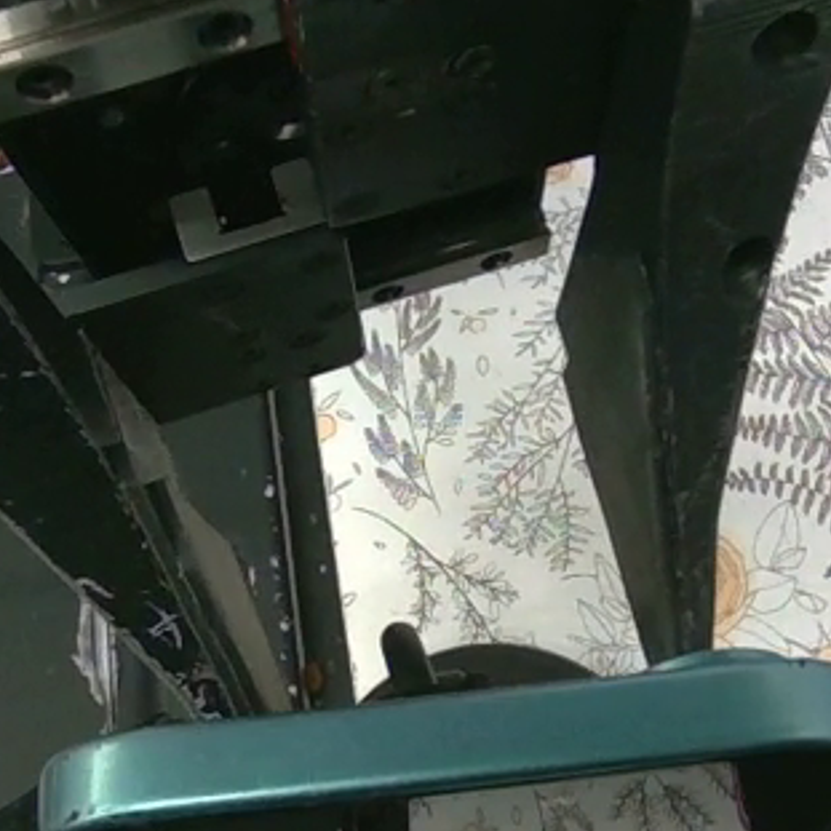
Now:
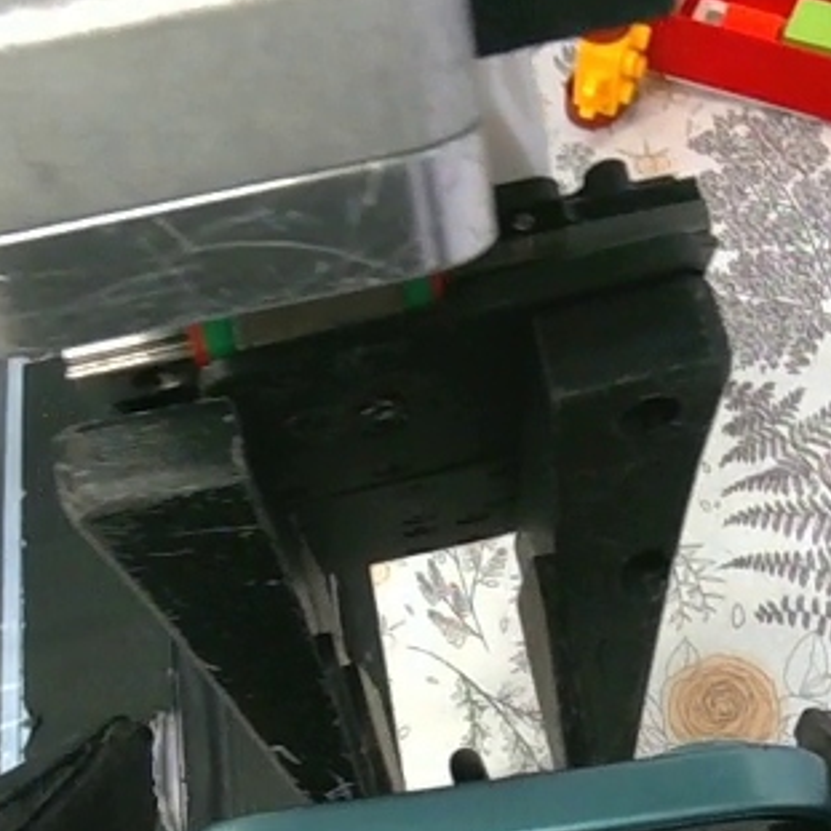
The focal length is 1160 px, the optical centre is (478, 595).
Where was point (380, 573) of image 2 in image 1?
[326, 428]
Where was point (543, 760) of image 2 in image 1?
[496, 631]
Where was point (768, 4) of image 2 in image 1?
out of view
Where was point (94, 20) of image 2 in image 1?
out of view
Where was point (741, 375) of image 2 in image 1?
hidden
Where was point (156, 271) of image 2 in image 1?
moved
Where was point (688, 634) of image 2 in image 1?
hidden
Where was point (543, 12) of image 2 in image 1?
moved
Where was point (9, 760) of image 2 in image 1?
out of view
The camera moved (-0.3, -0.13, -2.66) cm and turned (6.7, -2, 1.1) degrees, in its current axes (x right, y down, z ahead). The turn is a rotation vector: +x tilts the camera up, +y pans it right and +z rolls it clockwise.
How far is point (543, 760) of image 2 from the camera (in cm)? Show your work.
Match in image 1: (496, 631)
Lens distortion: small
With the camera's turn undone = (496, 631) rotated by (-6.7, 2, -1.1) degrees = (539, 767)
Parallax in y = 767 - 760 = 7 px, too small to triangulate
Depth by eye ≈ 40.4 cm
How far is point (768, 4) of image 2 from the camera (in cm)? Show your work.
Match in image 1: out of view, so can't triangulate
Depth by eye ≈ 51.4 cm
